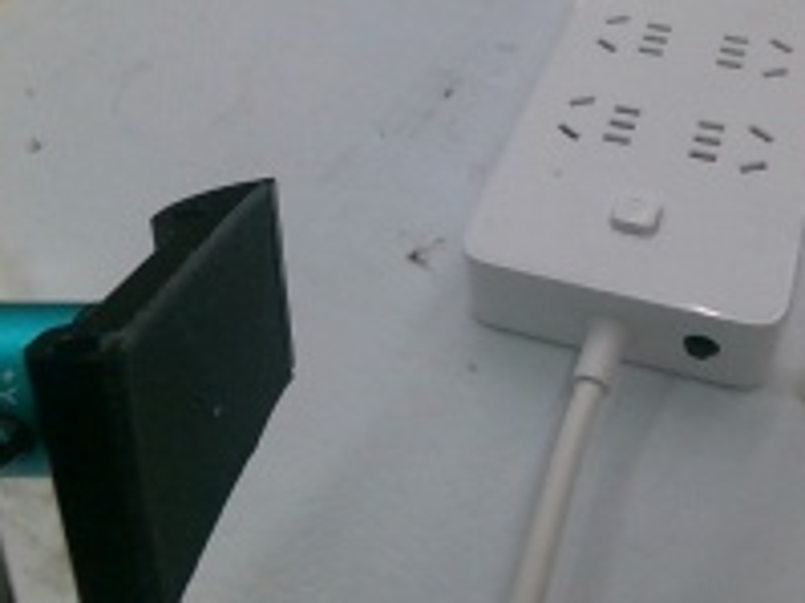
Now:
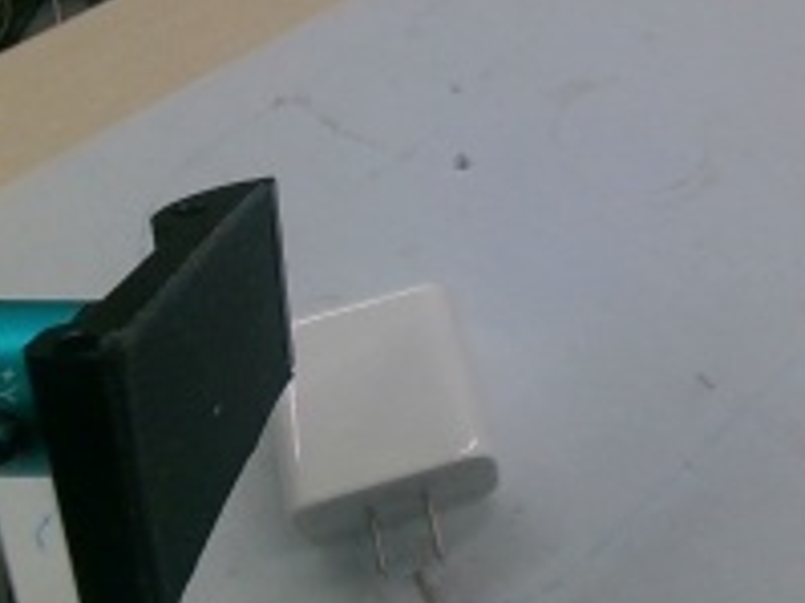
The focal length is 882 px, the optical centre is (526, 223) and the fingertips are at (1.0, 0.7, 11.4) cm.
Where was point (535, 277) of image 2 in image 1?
[96, 214]
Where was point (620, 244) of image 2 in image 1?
[170, 173]
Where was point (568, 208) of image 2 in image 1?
[126, 158]
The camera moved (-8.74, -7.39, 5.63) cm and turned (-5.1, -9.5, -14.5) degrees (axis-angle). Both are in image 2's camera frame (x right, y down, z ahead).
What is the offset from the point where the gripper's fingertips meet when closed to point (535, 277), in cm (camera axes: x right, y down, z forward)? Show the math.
Same point in image 1: (96, 214)
Lens distortion: small
Without the rotation = (96, 214) rotated by (5.1, 9.5, 14.5) degrees = (285, 55)
Disparity in x = 285 - 535 = -250 px
Pixels from centre = 285 - 526 = -241 px
Depth = (focal length * move right - pixels from centre * move ahead) / disparity = (882 * (-8.74) - (-241) * 5.63) / (-250) = (-7708.68 - (-1356.83)) / (-250) = -6351.85 / (-250) = 25.4 cm
Right of the camera = (x - centre x) * depth / focal length = (535 - 526) * 25.4 / 882 = 0.3 cm
Down from the camera = (y - centre y) * depth / focal length = (277 - 223) * 25.4 / 882 = 1.6 cm
Offset = (right, down, depth) - fingertips = (0.3, 1.6, 25.4) - (1.0, 0.7, 11.4) = (-0.7, 0.9, 14.0) cm
Between the fingers? no
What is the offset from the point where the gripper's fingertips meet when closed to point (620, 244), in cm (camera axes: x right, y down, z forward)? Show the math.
Same point in image 1: (170, 173)
Lens distortion: small
Without the rotation = (170, 173) rotated by (5.1, 9.5, 14.5) degrees = (358, 32)
Disparity in x = 358 - 620 = -262 px
Pixels from centre = 358 - 526 = -168 px
Depth = (focal length * move right - pixels from centre * move ahead) / disparity = (882 * (-8.74) - (-168) * 5.63) / (-262) = (-7708.68 - (-945.84)) / (-262) = -6762.84 / (-262) = 25.8 cm
Right of the camera = (x - centre x) * depth / focal length = (620 - 526) * 25.8 / 882 = 2.7 cm
Down from the camera = (y - centre y) * depth / focal length = (244 - 223) * 25.8 / 882 = 0.6 cm
Offset = (right, down, depth) - fingertips = (2.7, 0.6, 25.8) - (1.0, 0.7, 11.4) = (1.7, -0.1, 14.4) cm
Between the fingers? no
